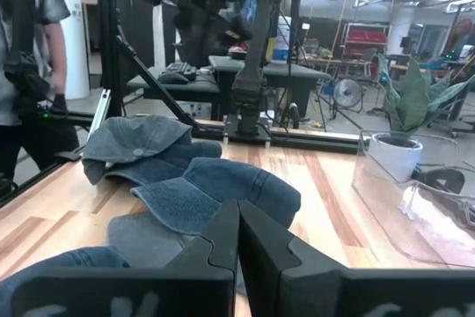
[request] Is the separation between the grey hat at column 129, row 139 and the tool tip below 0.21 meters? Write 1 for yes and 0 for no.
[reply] 0
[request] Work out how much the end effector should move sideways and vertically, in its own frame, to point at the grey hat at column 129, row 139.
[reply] left by 0.153 meters and down by 0.088 meters
